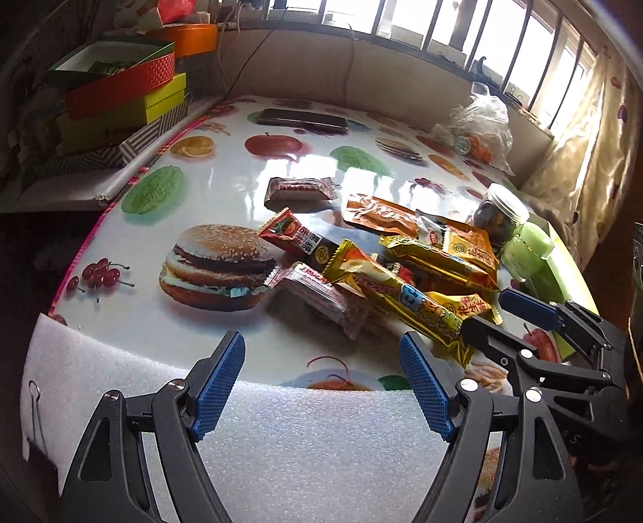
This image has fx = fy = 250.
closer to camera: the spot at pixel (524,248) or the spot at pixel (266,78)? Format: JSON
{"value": "spot at pixel (524,248)"}

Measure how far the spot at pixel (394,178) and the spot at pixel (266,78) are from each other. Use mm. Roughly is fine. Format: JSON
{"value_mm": 448}

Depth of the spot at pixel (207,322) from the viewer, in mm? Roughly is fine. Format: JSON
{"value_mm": 154}

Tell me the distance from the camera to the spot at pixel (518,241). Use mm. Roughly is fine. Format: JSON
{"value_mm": 226}

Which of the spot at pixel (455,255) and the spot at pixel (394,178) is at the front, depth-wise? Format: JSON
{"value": "spot at pixel (455,255)"}

